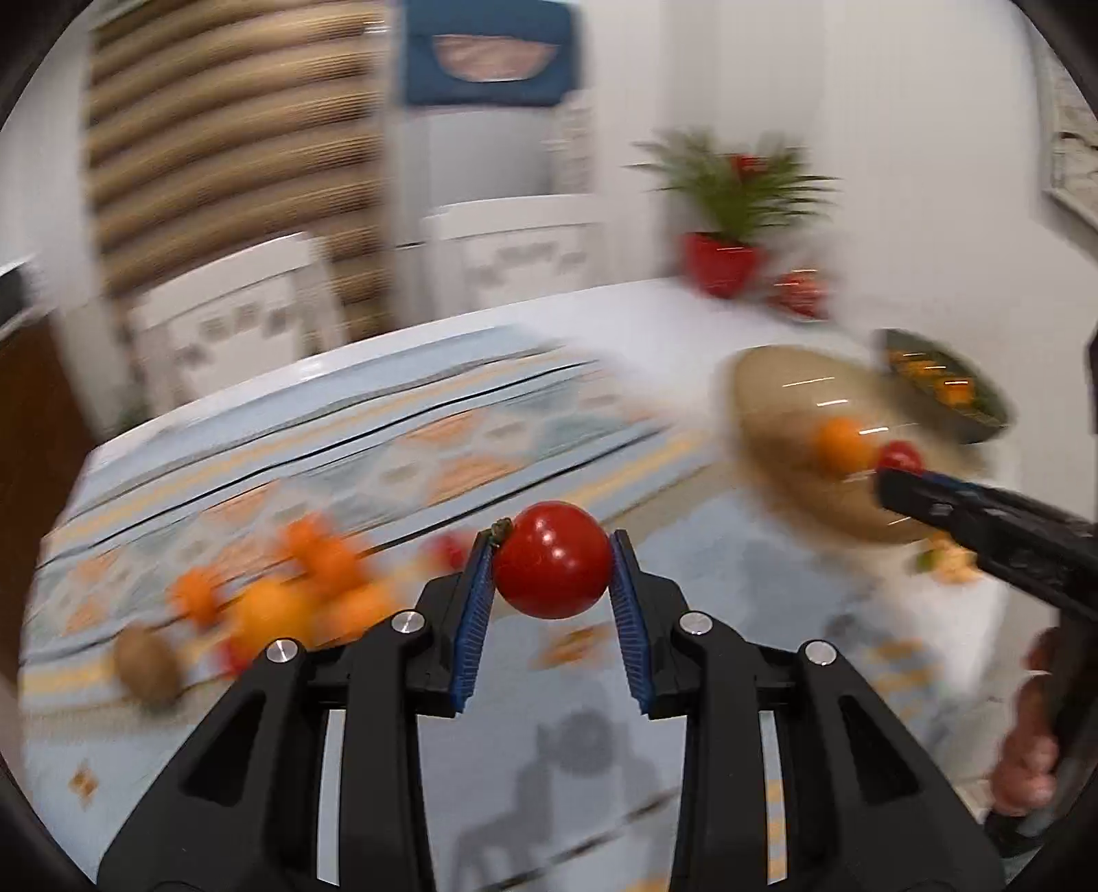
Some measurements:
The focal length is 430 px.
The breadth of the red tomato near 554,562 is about 0.029 m.
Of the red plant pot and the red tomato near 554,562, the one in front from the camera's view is the red tomato.
